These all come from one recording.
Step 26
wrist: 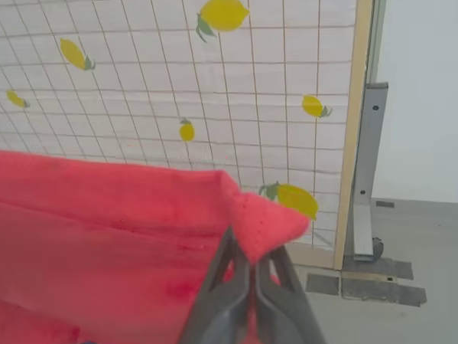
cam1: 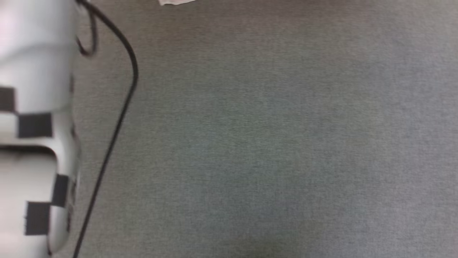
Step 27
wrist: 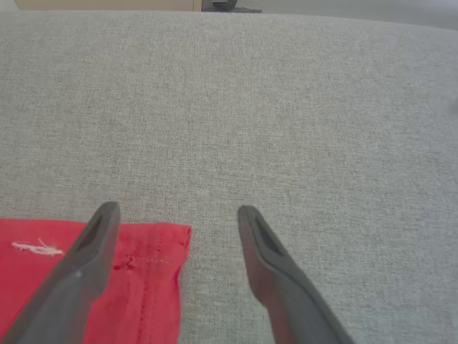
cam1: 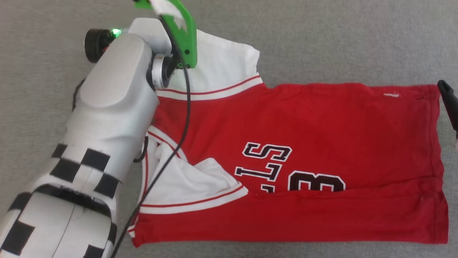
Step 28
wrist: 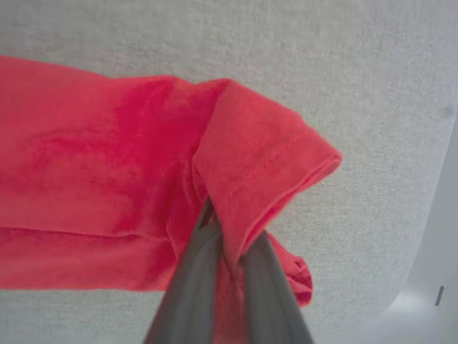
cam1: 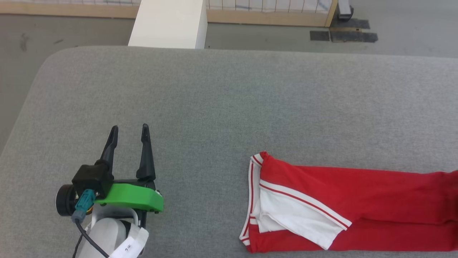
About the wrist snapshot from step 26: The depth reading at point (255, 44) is 58.5 cm.
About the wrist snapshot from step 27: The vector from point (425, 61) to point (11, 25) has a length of 33.1 cm.
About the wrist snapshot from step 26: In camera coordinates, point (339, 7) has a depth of 52.3 cm.
